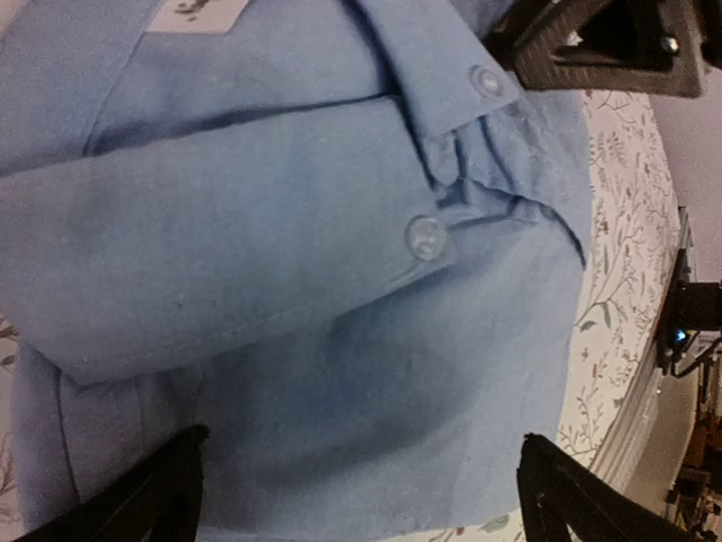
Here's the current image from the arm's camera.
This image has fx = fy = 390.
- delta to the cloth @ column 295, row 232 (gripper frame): 1.6 cm left, 5.3 cm up, 2.8 cm forward.
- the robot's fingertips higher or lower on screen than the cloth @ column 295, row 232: Lower.
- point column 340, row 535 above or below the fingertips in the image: Below.
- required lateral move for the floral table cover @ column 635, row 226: Right.
